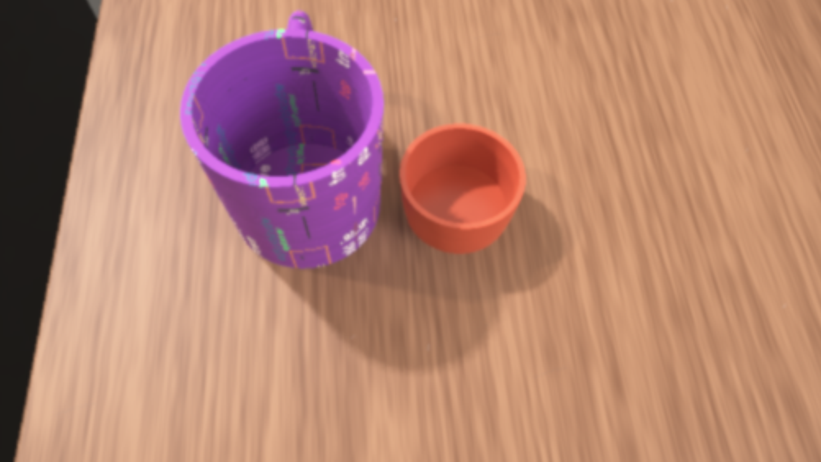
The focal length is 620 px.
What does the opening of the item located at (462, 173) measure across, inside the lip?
2.5 inches.
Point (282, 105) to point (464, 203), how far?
4.6 inches.
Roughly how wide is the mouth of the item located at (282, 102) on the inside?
3.3 inches.
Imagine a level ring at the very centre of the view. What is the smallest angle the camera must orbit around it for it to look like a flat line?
61 degrees.
